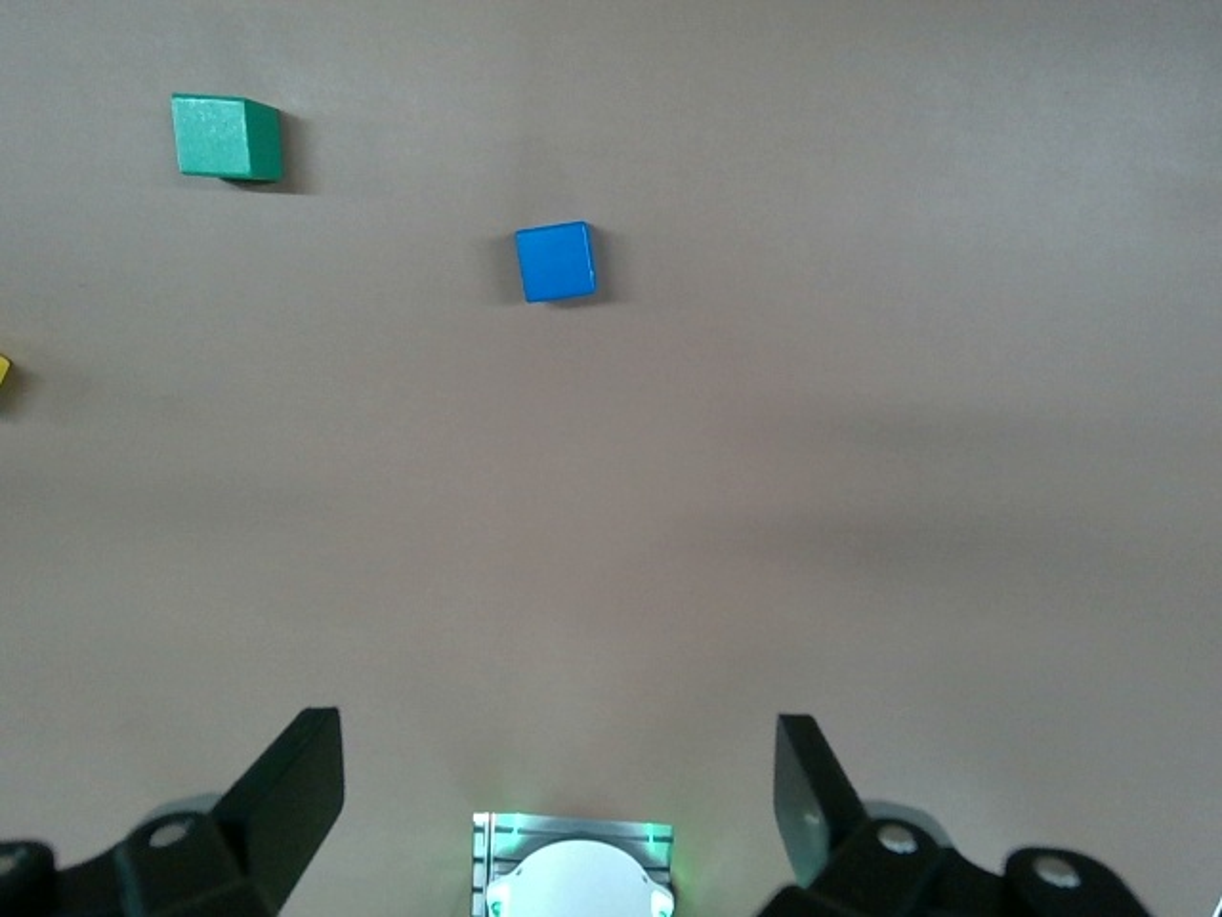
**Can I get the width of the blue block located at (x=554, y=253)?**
52 mm

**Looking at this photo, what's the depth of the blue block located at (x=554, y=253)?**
510 mm

